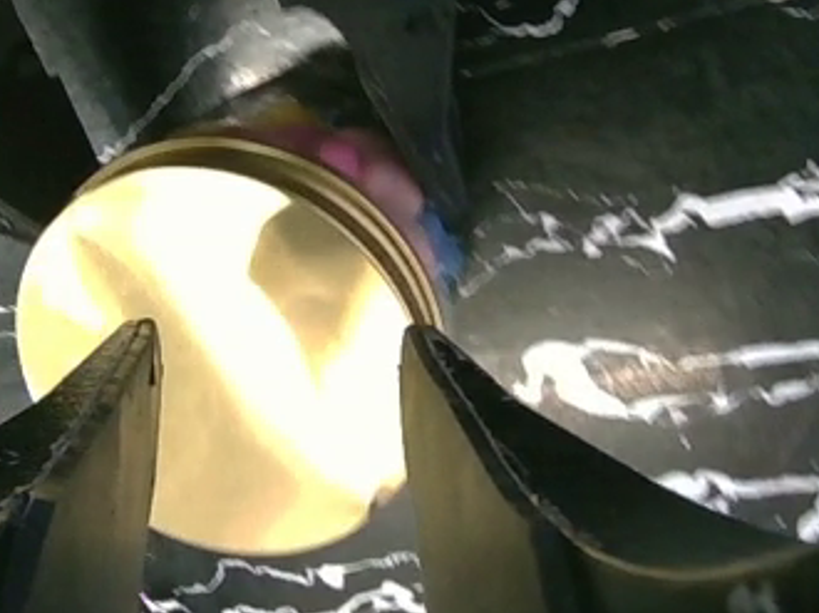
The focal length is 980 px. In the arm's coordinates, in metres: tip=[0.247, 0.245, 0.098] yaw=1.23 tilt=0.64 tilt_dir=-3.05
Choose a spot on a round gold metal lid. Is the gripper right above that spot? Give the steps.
Round gold metal lid: pixel (284, 318)
Going straight down, the gripper lands at: (322, 287)
Error right in the picture ~ -0.007 m
Error up in the picture ~ -0.008 m
Picture right, in the arm's axes = (cos(yaw), sin(yaw)) = (cos(1.23), sin(1.23)) = (0.334, 0.942)
Picture up, in the arm's axes = (-sin(yaw), cos(yaw)) = (-0.942, 0.334)
Move = error right * picture right + error up * picture up = -0.007 * (0.334, 0.942) + (-0.008) * (-0.942, 0.334) = (0.005, -0.009) m
Goal = tip + move = (0.247, 0.245) + (0.005, -0.009) = (0.252, 0.236) m
Length of the move = sqrt(0.005**2 + (-0.009)**2) = 0.010 m
Lined up (within 0.02 m)? 0.010 < 0.02, so yes
